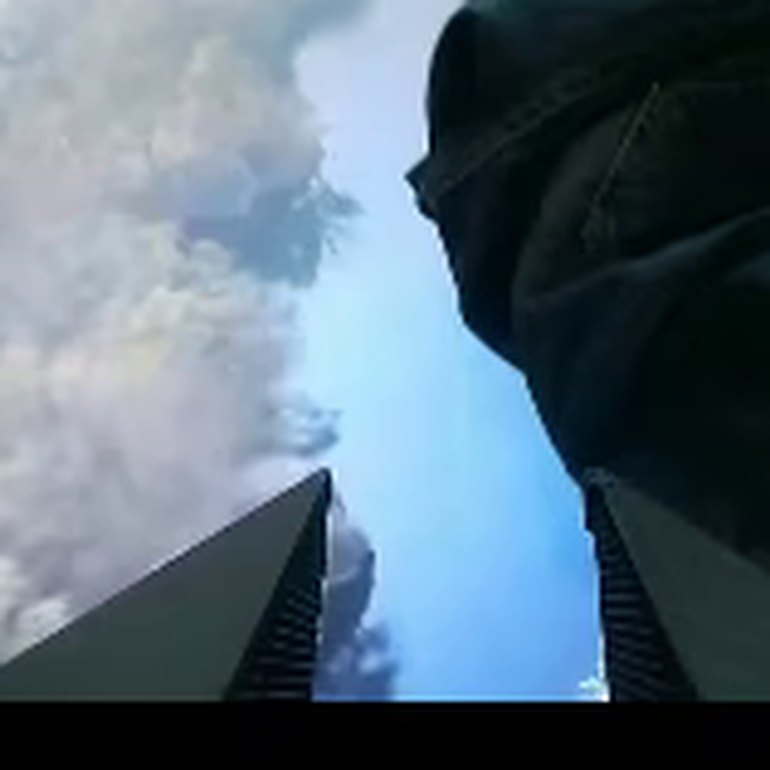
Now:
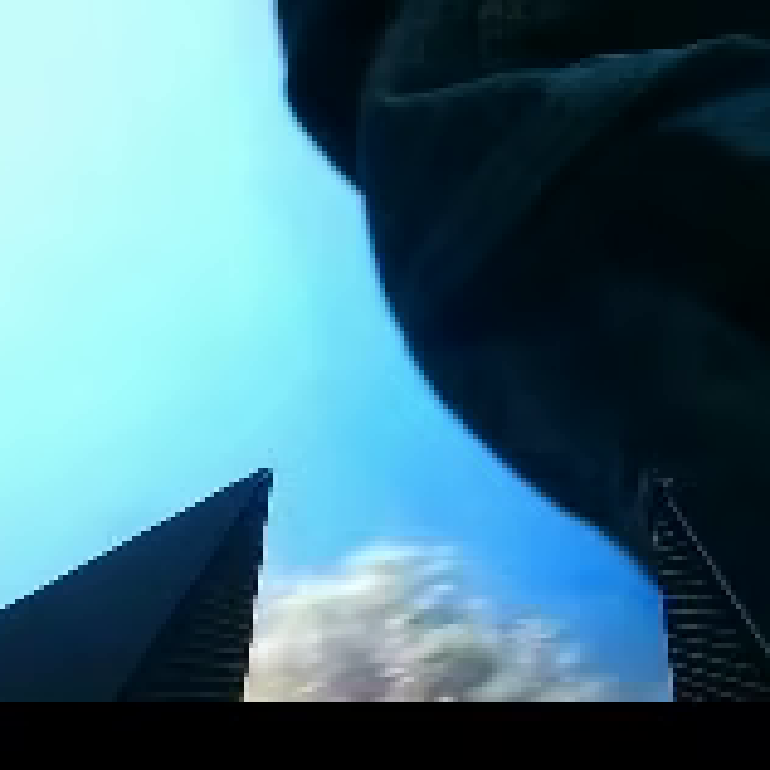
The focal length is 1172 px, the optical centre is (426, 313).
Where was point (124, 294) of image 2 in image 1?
[375, 487]
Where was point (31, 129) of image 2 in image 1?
[298, 381]
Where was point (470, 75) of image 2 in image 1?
[581, 277]
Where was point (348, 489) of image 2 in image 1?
[562, 612]
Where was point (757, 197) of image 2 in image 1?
out of view
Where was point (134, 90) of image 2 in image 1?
[364, 340]
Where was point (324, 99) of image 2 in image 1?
[492, 318]
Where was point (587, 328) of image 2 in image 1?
[701, 443]
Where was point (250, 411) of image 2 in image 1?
[478, 561]
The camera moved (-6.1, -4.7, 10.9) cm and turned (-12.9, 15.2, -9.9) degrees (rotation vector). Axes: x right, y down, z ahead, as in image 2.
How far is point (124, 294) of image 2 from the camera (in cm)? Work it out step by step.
In image 1: (375, 487)
Lens distortion: small
Without the rotation = (375, 487) rotated by (12.9, -15.2, 9.9) degrees = (46, 184)
Shift in y = 184 - 294 = -110 px
Pixels from centre = 184 - 313 = -129 px
Depth = (focal length · move down - pixels from centre · move ahead) / shift = (1172 · (-4.7) - (-129) · 10.9) / (-110) = (-5508.4 - (-1406.1)) / (-110) = -4102.3 / (-110) = 37.3 cm
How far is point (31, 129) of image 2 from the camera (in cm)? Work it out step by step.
In image 1: (298, 381)
Lens distortion: small
Without the rotation = (298, 381) rotated by (12.9, -15.2, 9.9) degrees = (-25, 57)
Shift in y = 57 - 129 = -72 px
Pixels from centre = 57 - 313 = -256 px
Depth = (focal length · move down - pixels from centre · move ahead) / shift = (1172 · (-4.7) - (-256) · 10.9) / (-72) = (-5508.4 - (-2790.4)) / (-72) = -2718 / (-72) = 37.8 cm
